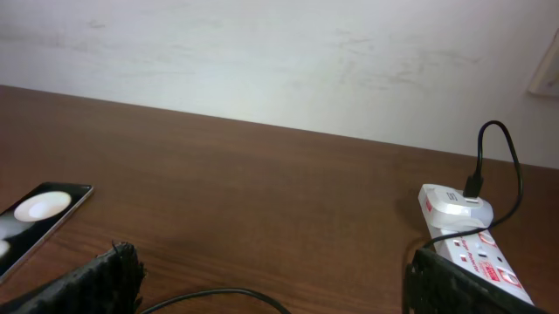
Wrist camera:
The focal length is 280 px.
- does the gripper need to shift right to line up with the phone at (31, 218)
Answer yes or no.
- no
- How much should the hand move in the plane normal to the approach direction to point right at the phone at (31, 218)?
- The sideways and vertical offset from the gripper's axis to the phone at (31, 218) is 287 mm to the left and 131 mm down.
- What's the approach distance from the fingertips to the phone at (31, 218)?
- Measured along the approach axis, the fingertips are short of the phone at (31, 218) by 193 mm.
